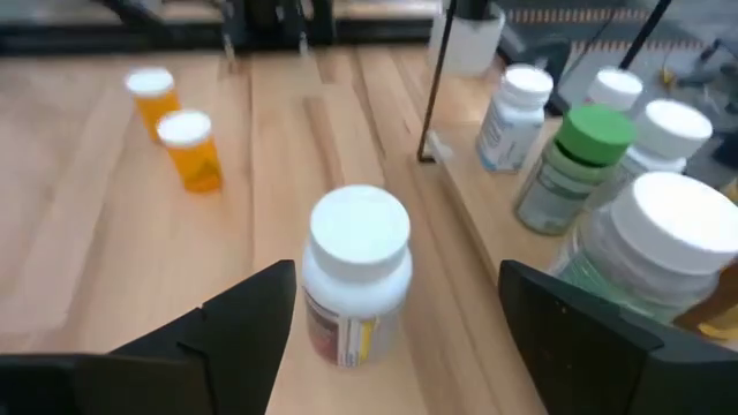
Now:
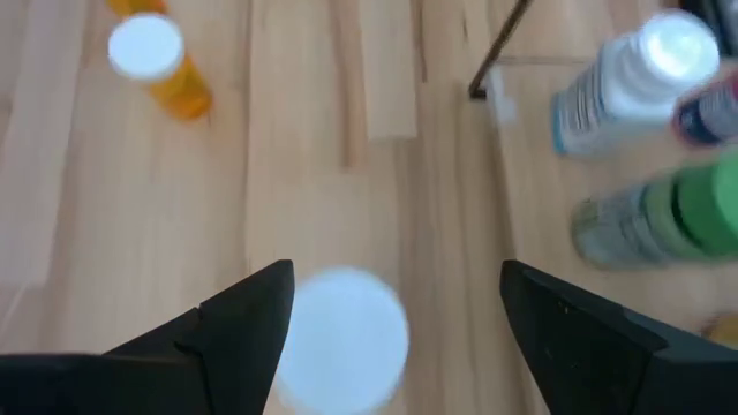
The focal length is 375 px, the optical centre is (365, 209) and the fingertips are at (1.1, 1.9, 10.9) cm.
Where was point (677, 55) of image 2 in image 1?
[531, 80]
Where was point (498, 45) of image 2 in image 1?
[428, 116]
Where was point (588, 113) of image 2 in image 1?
[496, 129]
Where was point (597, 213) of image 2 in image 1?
[525, 189]
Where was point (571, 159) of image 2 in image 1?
[499, 173]
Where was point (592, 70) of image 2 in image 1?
[489, 108]
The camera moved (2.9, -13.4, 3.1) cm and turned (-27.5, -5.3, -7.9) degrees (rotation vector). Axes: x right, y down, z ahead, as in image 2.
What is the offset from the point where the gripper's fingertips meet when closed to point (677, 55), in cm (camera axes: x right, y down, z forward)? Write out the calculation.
Same point in image 1: (531, 80)
Lens distortion: small
With the camera's turn undone = (531, 80) rotated by (27.5, 5.3, 7.9) degrees = (685, -160)
Shift in y = -160 - 55 = -215 px
Pixels from centre = -160 - 209 = -369 px
Depth = (focal length * move down - pixels from centre * move ahead) / shift = (375 * (-13.4) - (-369) * 3.1) / (-215) = (-5025 - (-1143.9)) / (-215) = -3881.1 / (-215) = 18.1 cm
Right of the camera ≈ 15.3 cm
Down from the camera ≈ -7.5 cm
Offset = (right, down, depth) - fingertips = (15.3, -7.5, 18.1) - (1.1, 1.9, 10.9) = (14.2, -9.4, 7.2) cm
Between the fingers? no
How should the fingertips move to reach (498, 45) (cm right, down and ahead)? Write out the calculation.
Same point in image 1: (428, 116)
Lens distortion: small
With the camera's turn undone = (428, 116) rotated by (27.5, 5.3, 7.9) degrees = (520, -110)
Shift in y = -110 - 45 = -155 px
Pixels from centre = -110 - 209 = -319 px
Depth = (focal length * move down - pixels from centre * move ahead) / shift = (375 * (-13.4) - (-319) * 3.1) / (-155) = (-5025 - (-988.9)) / (-155) = -4036.1 / (-155) = 26.0 cm
Right of the camera ≈ 9.3 cm
Down from the camera ≈ -11.5 cm
Offset = (right, down, depth) - fingertips = (9.3, -11.5, 26.0) - (1.1, 1.9, 10.9) = (8.2, -13.4, 15.1) cm
Between the fingers? no
